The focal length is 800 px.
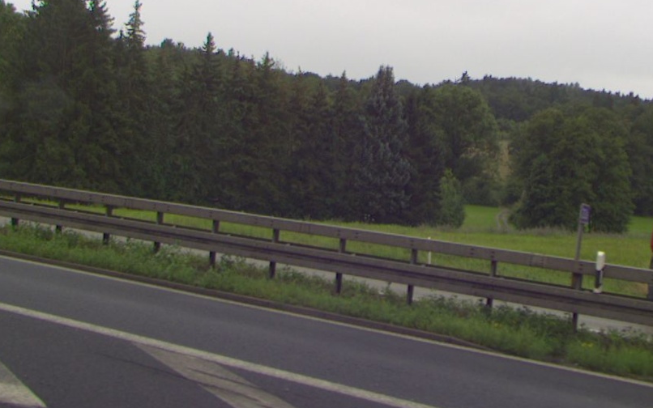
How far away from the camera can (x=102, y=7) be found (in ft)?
240

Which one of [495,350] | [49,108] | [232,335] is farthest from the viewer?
[49,108]

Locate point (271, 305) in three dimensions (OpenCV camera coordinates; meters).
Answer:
(-0.85, 1.50, 12.29)

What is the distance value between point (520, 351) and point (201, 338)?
435cm

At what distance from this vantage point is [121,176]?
239 feet

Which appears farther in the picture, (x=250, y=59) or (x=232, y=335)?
(x=250, y=59)

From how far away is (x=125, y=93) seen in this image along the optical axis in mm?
73814

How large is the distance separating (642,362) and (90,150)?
216 ft

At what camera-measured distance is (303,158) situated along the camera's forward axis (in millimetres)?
79702

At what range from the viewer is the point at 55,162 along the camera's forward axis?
69733mm

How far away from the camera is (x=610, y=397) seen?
8.04m

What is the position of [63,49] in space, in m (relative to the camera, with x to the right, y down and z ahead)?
(-23.63, -13.35, 73.64)

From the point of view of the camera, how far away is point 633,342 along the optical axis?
35.7 ft

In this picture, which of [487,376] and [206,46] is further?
[206,46]

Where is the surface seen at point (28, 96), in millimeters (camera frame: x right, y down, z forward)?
(-25873, -9000, 71258)

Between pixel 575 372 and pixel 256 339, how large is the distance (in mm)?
3765

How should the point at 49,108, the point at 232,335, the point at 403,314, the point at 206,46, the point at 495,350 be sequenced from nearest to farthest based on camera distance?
the point at 232,335
the point at 495,350
the point at 403,314
the point at 49,108
the point at 206,46

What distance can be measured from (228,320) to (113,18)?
6840cm

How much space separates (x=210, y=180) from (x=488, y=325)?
66.3m

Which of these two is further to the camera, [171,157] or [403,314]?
[171,157]

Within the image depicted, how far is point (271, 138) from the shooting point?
7853 centimetres

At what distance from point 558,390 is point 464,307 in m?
5.20

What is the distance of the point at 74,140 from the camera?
69.8 m
